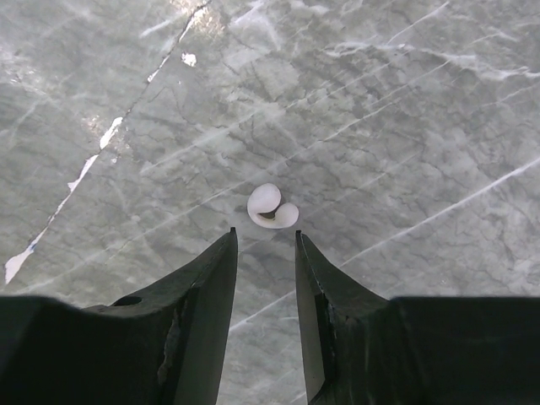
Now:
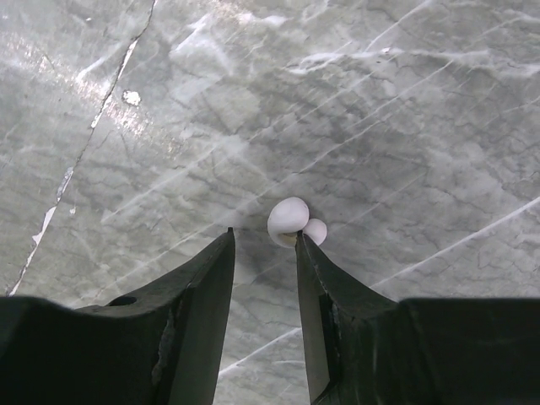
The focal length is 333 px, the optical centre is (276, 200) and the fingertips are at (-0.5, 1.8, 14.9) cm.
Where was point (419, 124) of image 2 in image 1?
[421, 109]
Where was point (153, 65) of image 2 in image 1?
[213, 33]
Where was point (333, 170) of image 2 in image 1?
[352, 140]
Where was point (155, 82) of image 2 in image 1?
[212, 48]
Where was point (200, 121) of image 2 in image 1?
[246, 86]
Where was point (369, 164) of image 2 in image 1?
[380, 139]
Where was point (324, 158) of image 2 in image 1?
[345, 130]
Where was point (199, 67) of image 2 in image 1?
[252, 39]
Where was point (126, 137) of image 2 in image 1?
[178, 94]
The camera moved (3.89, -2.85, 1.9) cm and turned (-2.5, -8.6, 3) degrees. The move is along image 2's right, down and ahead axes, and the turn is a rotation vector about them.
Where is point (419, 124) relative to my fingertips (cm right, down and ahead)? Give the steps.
In image 1: (421, 109)
Lens distortion: small
With the camera's turn undone = (421, 109) rotated by (2.5, 8.6, -3) degrees = (482, 75)
Disparity in x = 482 - 419 = 63 px
Pixels from centre = 482 - 276 = 206 px
Depth = (focal length * move right - pixels from centre * move ahead) / disparity = (333 * 3.89 - 206 * 1.9) / 63 = (1295.37 - 391.4) / 63 = 903.97 / 63 = 14.3 cm
Right of the camera = (x - centre x) * depth / focal length = (419 - 276) * 14.3 / 333 = 6.1 cm
Down from the camera = (y - centre y) * depth / focal length = (124 - 200) * 14.3 / 333 = -3.3 cm
From the fingertips = (right, down, depth) - fingertips = (6.1, -3.3, 14.3) - (-0.5, 1.8, 14.9) = (6.6, -5.1, -0.6) cm
Would the fingertips close on that exact spot? no
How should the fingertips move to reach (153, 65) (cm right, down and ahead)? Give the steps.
In image 1: (213, 33)
Lens distortion: small
With the camera's turn undone = (213, 33) rotated by (2.5, 8.6, -3) degrees = (254, 20)
Disparity in x = 254 - 153 = 101 px
Pixels from centre = 254 - 276 = -22 px
Depth = (focal length * move right - pixels from centre * move ahead) / disparity = (333 * 3.89 - (-22) * 1.9) / 101 = (1295.37 - (-41.8)) / 101 = 1337.17 / 101 = 13.2 cm
Right of the camera = (x - centre x) * depth / focal length = (153 - 276) * 13.2 / 333 = -4.9 cm
Down from the camera = (y - centre y) * depth / focal length = (65 - 200) * 13.2 / 333 = -5.4 cm
From the fingertips = (right, down, depth) - fingertips = (-4.9, -5.4, 13.2) - (-0.5, 1.8, 14.9) = (-4.4, -7.2, -1.7) cm
Would the fingertips close on that exact spot? no
